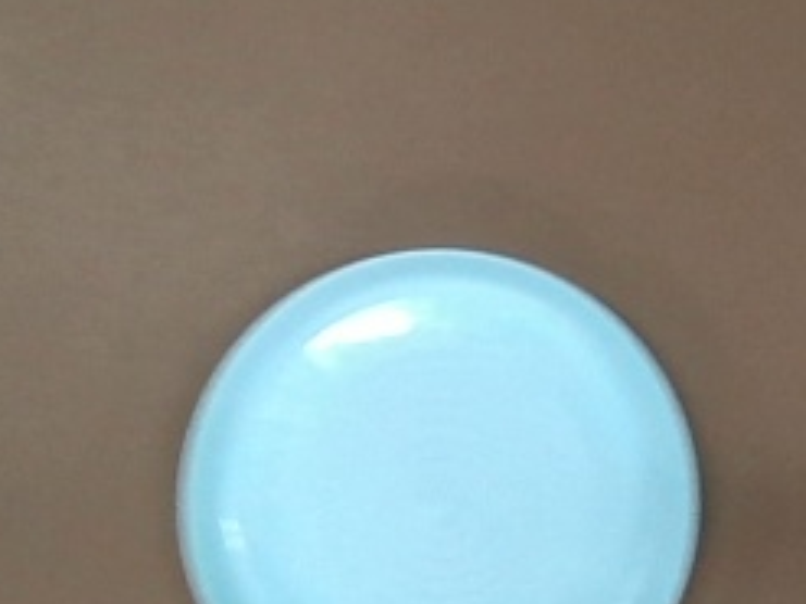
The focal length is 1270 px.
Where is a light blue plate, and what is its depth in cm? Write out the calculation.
Position in the image: (438, 488)
Endpoints: (177, 504), (699, 504)
Span in the image = 699 - 177 = 522 px
Real span: about 19.0 cm
Distance from the camera = focal length * real span / span in the image = 1270 * 19.0 / 522 = 46.2 cm
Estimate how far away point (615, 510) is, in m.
0.47
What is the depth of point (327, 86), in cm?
47.7
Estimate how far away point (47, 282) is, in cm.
47.5
